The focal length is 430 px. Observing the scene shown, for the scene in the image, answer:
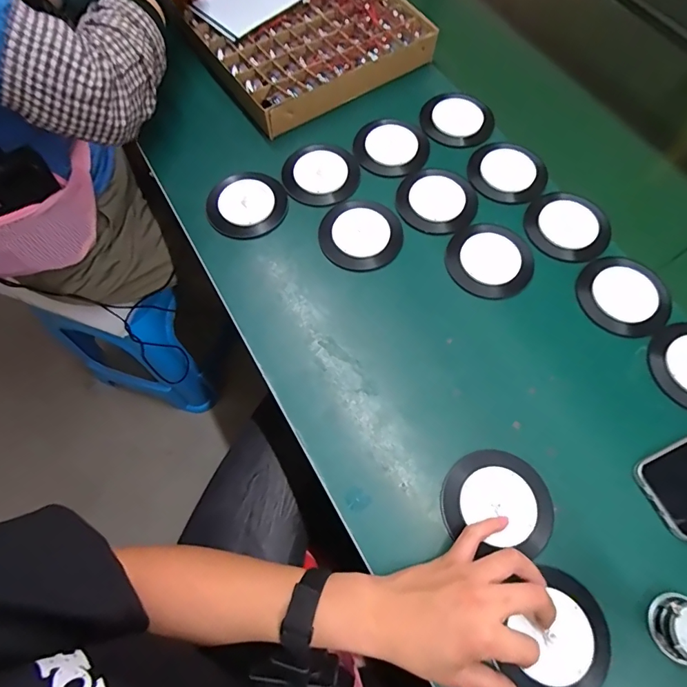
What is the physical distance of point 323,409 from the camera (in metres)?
0.444

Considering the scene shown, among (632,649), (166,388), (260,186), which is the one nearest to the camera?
(632,649)

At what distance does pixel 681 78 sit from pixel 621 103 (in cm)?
9.7

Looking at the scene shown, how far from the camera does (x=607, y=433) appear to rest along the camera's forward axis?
426 mm

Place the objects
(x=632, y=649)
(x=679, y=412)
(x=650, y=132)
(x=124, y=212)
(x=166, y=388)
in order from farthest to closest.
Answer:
1. (x=166, y=388)
2. (x=650, y=132)
3. (x=124, y=212)
4. (x=679, y=412)
5. (x=632, y=649)

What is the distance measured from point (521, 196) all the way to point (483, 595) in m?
0.467

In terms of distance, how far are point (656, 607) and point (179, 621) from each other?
401 millimetres

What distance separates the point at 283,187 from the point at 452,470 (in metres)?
0.397

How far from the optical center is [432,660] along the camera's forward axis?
0.323 m

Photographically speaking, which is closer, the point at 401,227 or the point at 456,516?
the point at 456,516

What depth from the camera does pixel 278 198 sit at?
548 millimetres

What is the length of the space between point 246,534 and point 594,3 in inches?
41.35

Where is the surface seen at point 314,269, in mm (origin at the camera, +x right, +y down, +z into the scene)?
(-34, -88, 506)

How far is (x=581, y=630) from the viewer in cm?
35.8

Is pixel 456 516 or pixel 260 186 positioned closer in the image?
pixel 456 516

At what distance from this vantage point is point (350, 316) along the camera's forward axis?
0.489 meters

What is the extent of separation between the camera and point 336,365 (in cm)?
46.3

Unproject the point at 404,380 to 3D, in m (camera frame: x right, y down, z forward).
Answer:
(0.065, 0.039, 0.458)

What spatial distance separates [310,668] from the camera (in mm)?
340

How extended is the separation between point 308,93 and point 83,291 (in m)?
0.485

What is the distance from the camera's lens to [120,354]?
118.2 cm

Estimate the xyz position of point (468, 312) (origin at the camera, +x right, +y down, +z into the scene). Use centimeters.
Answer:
(14.3, -3.5, 48.9)

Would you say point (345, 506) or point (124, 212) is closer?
point (345, 506)
